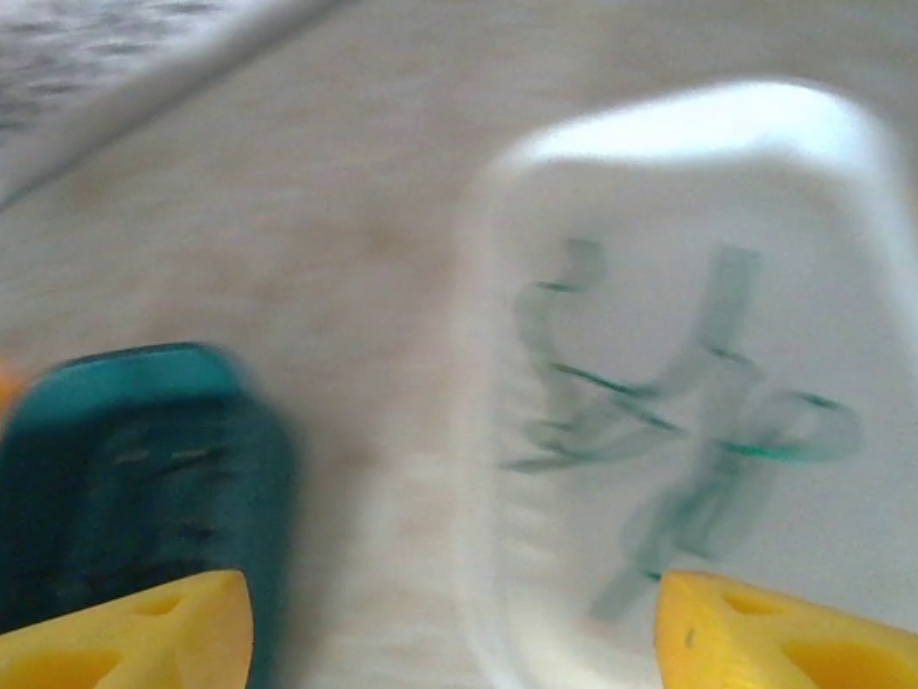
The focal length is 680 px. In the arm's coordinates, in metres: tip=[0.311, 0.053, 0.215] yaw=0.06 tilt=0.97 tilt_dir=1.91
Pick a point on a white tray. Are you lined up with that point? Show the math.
White tray: at (863, 187)
Where the gripper would land, going straight down: (644, 656)
Gap right in the image ≈ 0.123 m
Gap up in the image ≈ 0.194 m
Image right, in the arm's axes = (cos(yaw), sin(yaw)) = (cos(0.06), sin(0.06)) = (0.998, 0.060)
Image up, in the arm's axes = (-sin(yaw), cos(yaw)) = (-0.060, 0.998)
Move = gap right · image right + gap up · image up = 0.123 · (0.998, 0.060) + 0.194 · (-0.060, 0.998) = (0.111, 0.201) m
Target = tip + move = (0.311, 0.053) + (0.111, 0.201) = (0.422, 0.254) m
Distance to move = √(0.111² + 0.201²) = 0.230 m
Lined up (within 0.02 m)? 0.230 ≥ 0.02, so no
